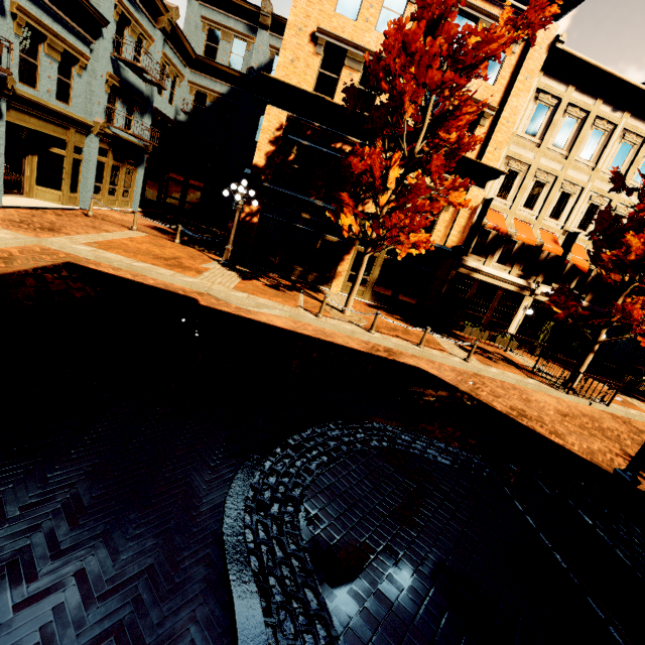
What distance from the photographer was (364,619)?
2883 mm

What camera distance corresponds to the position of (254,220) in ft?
51.0

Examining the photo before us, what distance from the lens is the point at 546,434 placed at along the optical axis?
336 inches

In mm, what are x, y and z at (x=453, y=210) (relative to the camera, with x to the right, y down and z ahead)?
(6570, -5657, 16234)

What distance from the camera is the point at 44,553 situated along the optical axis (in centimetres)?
267

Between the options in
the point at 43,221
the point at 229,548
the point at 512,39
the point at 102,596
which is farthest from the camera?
the point at 43,221

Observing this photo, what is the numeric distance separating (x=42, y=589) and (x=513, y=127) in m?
20.1

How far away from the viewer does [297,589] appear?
9.68 ft

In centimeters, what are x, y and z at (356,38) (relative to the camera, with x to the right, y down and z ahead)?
(143, -1205, 1370)

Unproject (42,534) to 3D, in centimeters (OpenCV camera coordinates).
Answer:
(-242, 184, 279)

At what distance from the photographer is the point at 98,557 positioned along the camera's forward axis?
2766 mm

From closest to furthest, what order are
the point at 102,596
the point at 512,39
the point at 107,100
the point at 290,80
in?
the point at 102,596 → the point at 512,39 → the point at 290,80 → the point at 107,100

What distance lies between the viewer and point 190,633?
2502 mm

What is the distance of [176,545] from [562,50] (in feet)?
70.3

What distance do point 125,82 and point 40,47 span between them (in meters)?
5.66

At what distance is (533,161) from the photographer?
1595cm

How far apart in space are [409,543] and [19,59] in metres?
18.1

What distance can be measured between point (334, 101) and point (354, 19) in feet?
11.3

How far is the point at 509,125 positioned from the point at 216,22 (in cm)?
2095

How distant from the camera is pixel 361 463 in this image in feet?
16.5

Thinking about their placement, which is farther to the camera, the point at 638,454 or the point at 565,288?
the point at 565,288

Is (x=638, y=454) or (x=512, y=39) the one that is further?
(x=512, y=39)

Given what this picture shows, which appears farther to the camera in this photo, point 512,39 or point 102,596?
point 512,39
